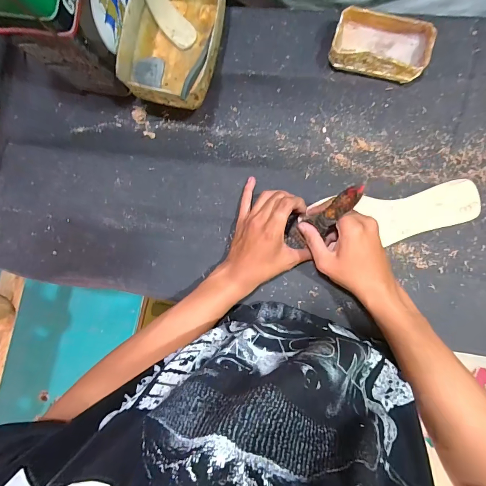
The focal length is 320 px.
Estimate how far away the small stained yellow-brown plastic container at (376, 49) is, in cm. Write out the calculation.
Endpoints: (333, 34), (431, 56)
Actual size ~ 13.8 cm
Size in pixels = sqrt((431 - 333)**2 + (56 - 34)**2) = 100 px
Depth = focal length * actual size / size in pixels = 320 * 13.8 / 100 = 44.2 cm
